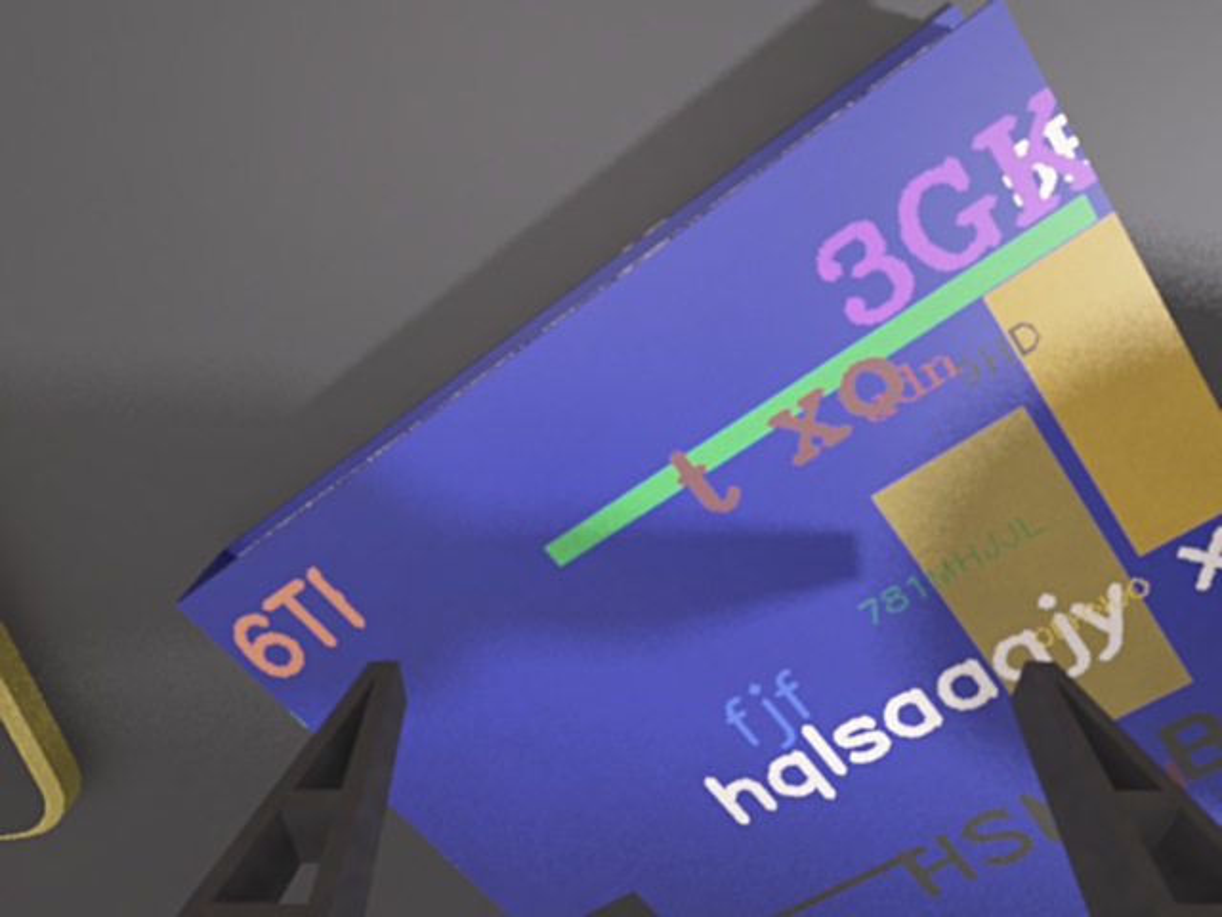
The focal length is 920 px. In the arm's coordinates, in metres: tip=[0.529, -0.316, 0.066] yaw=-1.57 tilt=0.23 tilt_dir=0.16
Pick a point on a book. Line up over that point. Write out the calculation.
Book: pixel (783, 532)
Going straight down, the gripper lands at: (699, 575)
Gap right in the picture ≈ 0.010 m
Gap up in the picture ≈ 0.007 m
Picture right, in the arm's axes = (cos(yaw), sin(yaw)) = (cos(-1.57), sin(-1.57)) = (0.001, -1.000)
Picture up, in the arm's axes = (-sin(yaw), cos(yaw)) = (1.000, 0.001)
Move = gap right · picture right + gap up · picture up = 0.010 · (0.001, -1.000) + 0.007 · (1.000, 0.001) = (0.007, -0.010) m
Goal = tip + move = (0.529, -0.316) + (0.007, -0.010) = (0.536, -0.326) m
Distance to move = √(0.007² + (-0.010)²) = 0.012 m
Lined up before moving (within 0.02 m)? 0.012 < 0.02, so yes
